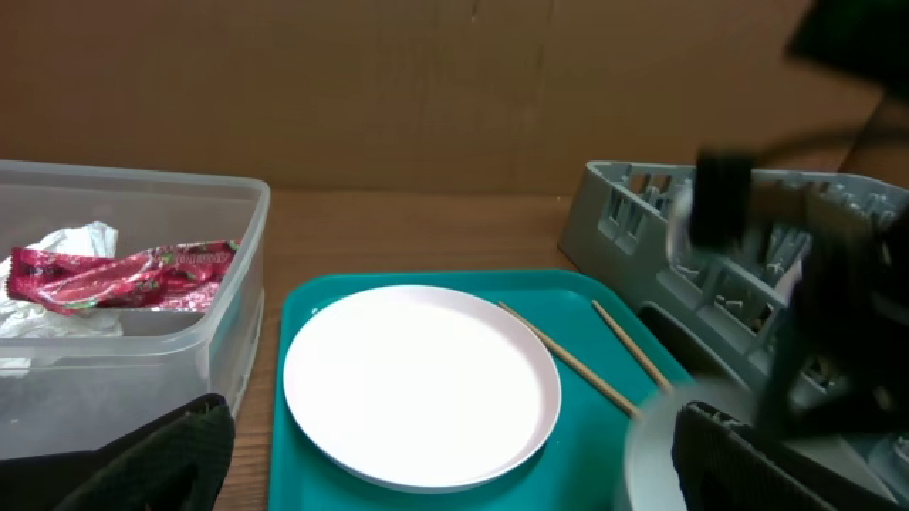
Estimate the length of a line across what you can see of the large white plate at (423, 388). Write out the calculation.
Physical size ≈ 18.4 cm
Edges: (284, 388), (560, 388)
Apparent size = 560 − 284 = 276 px
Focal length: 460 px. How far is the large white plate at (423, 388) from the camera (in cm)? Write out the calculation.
Depth = focal length × physical size ÷ apparent size = 460 × 18.4 ÷ 276 = 30.7 cm
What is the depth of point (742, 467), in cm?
7.4
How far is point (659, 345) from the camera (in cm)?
38.8
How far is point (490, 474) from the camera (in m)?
0.25
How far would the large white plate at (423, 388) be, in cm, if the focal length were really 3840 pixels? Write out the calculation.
Depth = focal length × physical size ÷ apparent size = 3840 × 18.4 ÷ 276 = 256.0 cm
